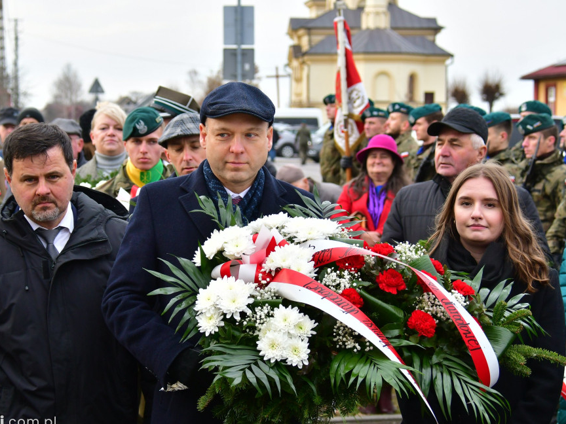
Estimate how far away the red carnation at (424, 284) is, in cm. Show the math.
Edges: (425, 272), (425, 292)
Actual size ≈ 7.8 cm
Apparent size = 292 - 272 = 20 px
Focal length ≈ 670 px
Distance = focal length · actual size / apparent size = 670 · 7.8 / 20 = 261.3 cm
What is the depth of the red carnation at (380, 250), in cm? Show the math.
Edges: (370, 249), (394, 249)
Actual size ≈ 8.9 cm
Apparent size = 394 - 370 = 24 px
Distance = focal length · actual size / apparent size = 670 · 8.9 / 24 = 248.5 cm
